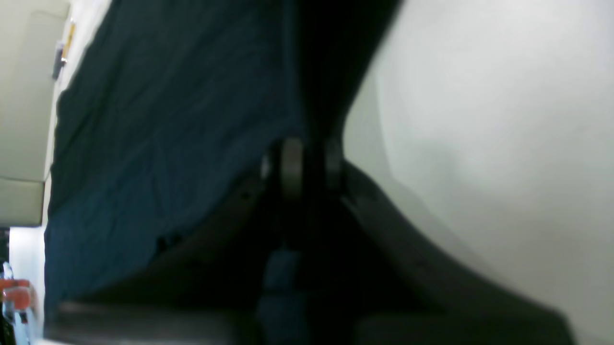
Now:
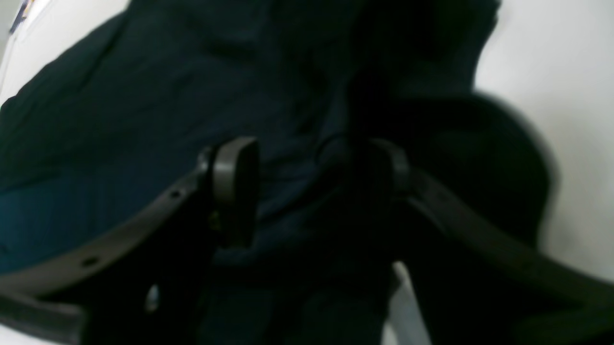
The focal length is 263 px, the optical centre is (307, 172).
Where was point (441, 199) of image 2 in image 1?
on the gripper
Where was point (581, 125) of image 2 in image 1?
out of view
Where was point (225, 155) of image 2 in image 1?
moved
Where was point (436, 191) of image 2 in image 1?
on the gripper
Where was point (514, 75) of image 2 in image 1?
out of view
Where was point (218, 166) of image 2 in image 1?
moved
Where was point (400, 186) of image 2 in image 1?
on the gripper
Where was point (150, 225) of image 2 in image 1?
on the gripper
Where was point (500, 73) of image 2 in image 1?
out of view
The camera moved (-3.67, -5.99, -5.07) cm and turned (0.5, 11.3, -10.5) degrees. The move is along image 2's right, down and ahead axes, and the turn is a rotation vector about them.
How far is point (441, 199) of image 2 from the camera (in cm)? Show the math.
In image 1: it moves with the camera, so can't triangulate
Estimated depth ~ 7.6 cm
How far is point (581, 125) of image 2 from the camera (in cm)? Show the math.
In image 1: out of view, so can't triangulate
Estimated depth ~ 13.0 cm
